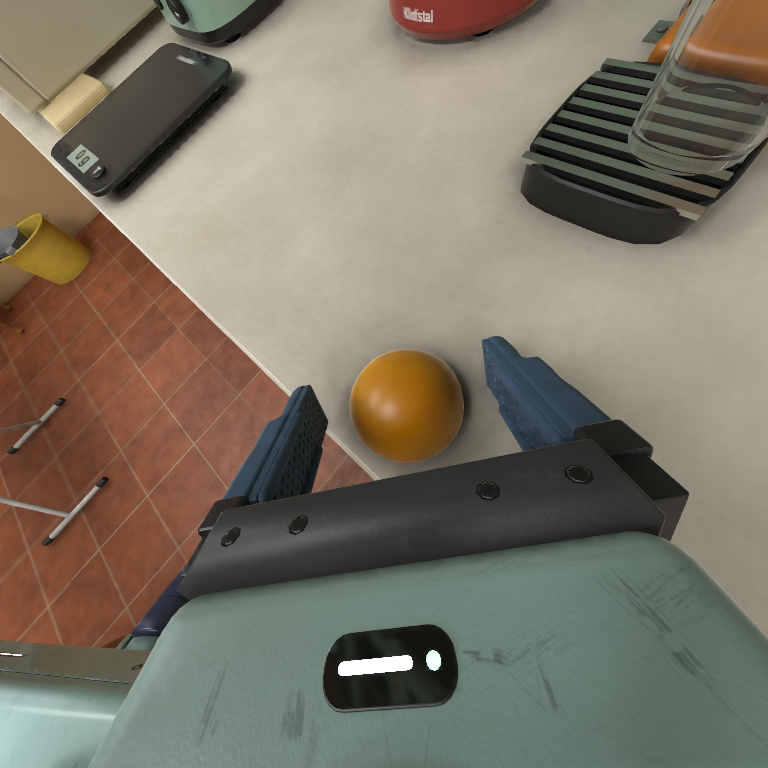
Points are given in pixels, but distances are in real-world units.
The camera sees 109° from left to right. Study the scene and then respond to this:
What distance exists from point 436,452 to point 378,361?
61 millimetres

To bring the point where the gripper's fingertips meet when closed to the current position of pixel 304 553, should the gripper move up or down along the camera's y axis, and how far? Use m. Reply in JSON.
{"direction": "down", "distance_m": 0.035}

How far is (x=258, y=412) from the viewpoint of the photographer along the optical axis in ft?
4.05

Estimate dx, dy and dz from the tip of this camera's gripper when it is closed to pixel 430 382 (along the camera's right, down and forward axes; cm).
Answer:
(1.6, -0.1, -1.2)

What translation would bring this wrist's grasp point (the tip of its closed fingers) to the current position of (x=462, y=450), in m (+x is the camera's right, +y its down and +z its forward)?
(0.037, 0.039, 0.004)

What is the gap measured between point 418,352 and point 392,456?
0.06 meters

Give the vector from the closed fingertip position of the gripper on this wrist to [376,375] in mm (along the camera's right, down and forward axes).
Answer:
(-12, -5, -5)

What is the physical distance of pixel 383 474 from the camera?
0.16m

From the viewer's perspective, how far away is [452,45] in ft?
0.87

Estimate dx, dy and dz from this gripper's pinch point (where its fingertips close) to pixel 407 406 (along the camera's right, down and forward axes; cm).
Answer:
(0.4, 1.1, -1.6)

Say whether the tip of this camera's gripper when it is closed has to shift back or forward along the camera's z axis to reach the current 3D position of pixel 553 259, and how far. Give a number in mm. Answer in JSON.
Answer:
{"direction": "forward", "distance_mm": 26}

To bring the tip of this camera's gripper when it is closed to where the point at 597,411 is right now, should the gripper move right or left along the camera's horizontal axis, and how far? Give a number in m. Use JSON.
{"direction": "right", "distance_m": 0.053}

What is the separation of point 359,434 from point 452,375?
64mm

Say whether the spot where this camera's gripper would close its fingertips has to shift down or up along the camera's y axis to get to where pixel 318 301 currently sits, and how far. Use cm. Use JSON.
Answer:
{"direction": "up", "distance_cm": 6.4}

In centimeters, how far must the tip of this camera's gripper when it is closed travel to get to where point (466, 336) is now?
6.0

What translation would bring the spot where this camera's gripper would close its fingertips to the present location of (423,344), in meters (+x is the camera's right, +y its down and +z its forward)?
(0.018, -0.026, 0.029)

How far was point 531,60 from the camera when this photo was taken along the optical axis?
23.5 centimetres

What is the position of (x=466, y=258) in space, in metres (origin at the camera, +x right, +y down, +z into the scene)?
(0.059, -0.089, 0.193)

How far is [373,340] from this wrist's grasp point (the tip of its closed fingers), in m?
0.05

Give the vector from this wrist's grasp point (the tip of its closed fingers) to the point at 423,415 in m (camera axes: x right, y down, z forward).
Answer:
(0.012, 0.016, -0.016)
